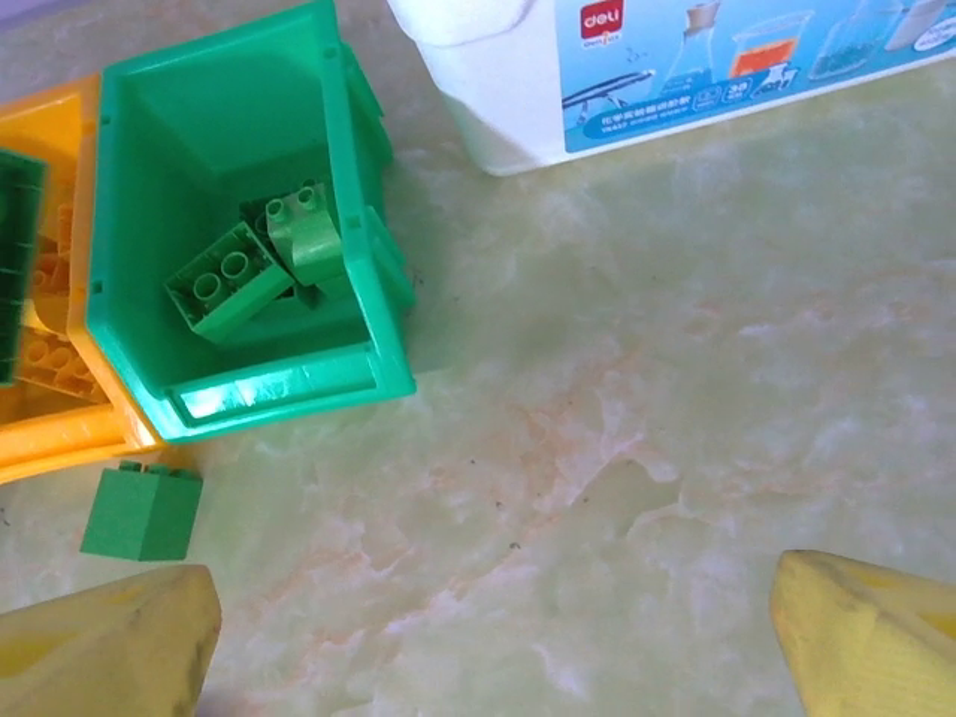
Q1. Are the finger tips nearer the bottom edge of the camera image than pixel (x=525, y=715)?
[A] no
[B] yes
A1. A

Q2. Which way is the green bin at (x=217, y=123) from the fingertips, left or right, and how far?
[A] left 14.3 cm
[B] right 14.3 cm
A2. A

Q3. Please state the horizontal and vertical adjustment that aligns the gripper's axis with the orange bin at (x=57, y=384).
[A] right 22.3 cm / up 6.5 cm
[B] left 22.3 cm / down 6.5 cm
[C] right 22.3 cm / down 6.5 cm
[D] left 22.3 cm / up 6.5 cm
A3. B

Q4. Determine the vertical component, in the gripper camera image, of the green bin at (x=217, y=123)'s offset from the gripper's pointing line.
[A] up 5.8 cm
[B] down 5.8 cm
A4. A

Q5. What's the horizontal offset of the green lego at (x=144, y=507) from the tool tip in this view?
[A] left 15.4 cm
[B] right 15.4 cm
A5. A

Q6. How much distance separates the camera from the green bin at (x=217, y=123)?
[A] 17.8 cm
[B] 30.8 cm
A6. B

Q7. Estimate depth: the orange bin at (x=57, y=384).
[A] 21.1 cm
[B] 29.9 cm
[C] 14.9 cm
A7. B

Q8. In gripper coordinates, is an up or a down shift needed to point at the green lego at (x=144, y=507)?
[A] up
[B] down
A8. B

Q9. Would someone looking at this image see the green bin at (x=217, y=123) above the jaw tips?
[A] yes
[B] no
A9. A

